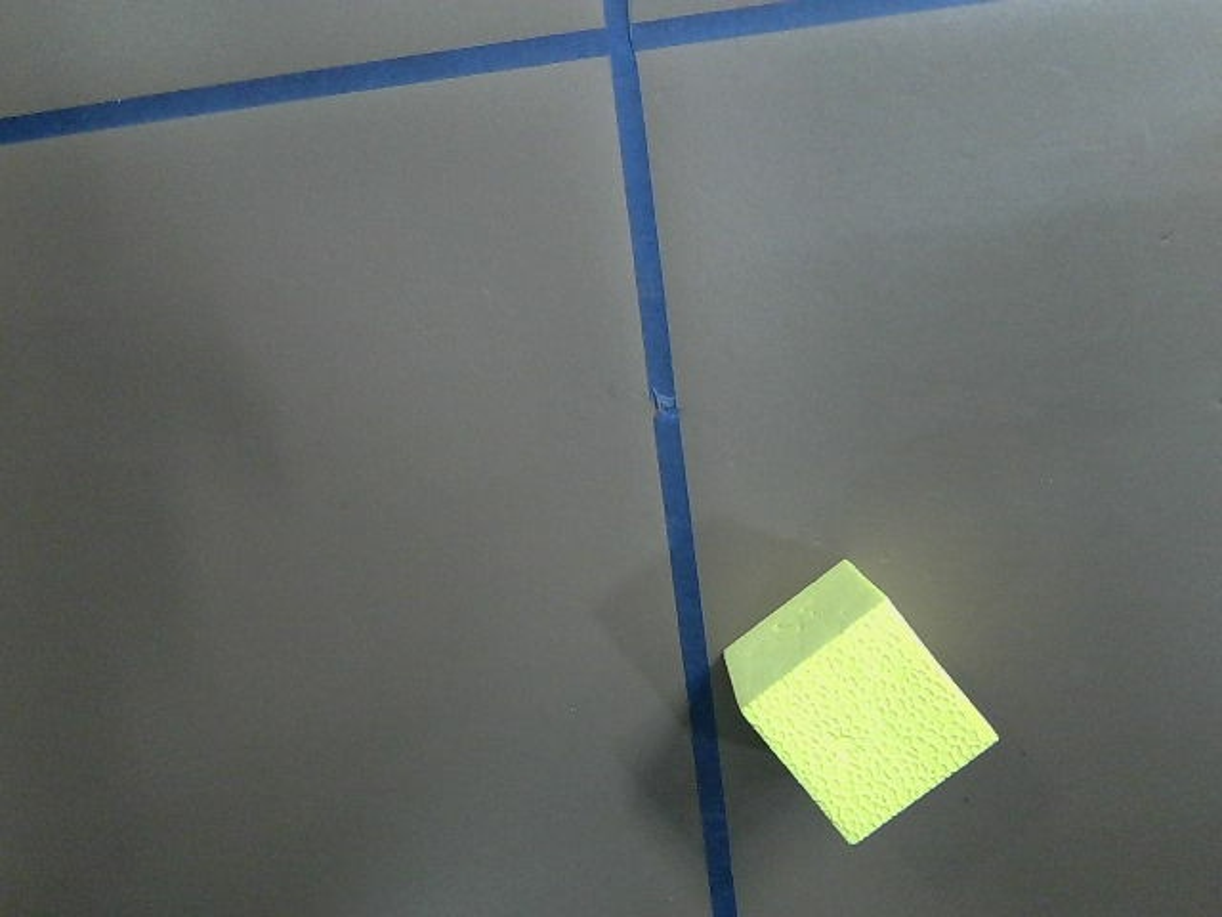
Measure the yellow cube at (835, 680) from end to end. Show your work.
Real span ≈ 8.0 cm
Edges: (778, 610), (924, 791)
Span in the image = √((924 − 778)² + (791 − 610)²) = 233 px
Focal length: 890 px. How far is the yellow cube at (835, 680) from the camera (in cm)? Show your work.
Depth = focal length × real span ÷ span in the image = 890 × 8.0 ÷ 233 = 30.6 cm
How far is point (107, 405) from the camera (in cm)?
34.0
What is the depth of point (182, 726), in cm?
35.2
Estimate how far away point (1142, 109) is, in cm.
31.8
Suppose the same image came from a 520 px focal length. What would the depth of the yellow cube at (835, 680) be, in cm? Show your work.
Depth = focal length × real span ÷ span in the image = 520 × 8.0 ÷ 233 = 17.9 cm
